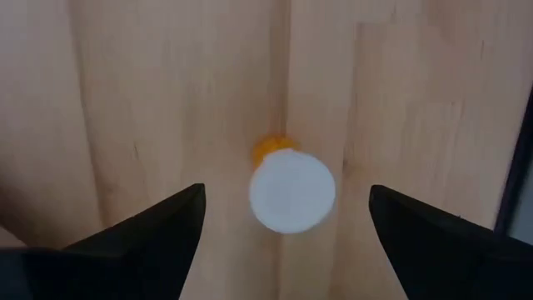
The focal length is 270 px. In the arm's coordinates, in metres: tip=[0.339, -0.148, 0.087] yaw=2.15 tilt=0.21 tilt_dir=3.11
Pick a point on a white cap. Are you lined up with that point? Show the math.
White cap: pixel (292, 191)
Where the gripper would land: (281, 179)
Offset right in the image ~ 0.006 m
Offset up in the image ~ -0.007 m
Image right, in the arm's axes = (cos(yaw), sin(yaw)) = (cos(2.15), sin(2.15)) = (-0.547, 0.837)
Image up, in the arm's axes = (-sin(yaw), cos(yaw)) = (-0.837, -0.547)
Move = offset right * image right + offset up * image up = 0.006 * (-0.547, 0.837) + (-0.007) * (-0.837, -0.547) = (0.003, 0.009) m
Target = tip + move = (0.339, -0.148) + (0.003, 0.009) = (0.342, -0.139) m
Length of the move = sqrt(0.003**2 + 0.009**2) = 0.009 m
Lined up (within 0.02 m)? 0.009 < 0.02, so yes
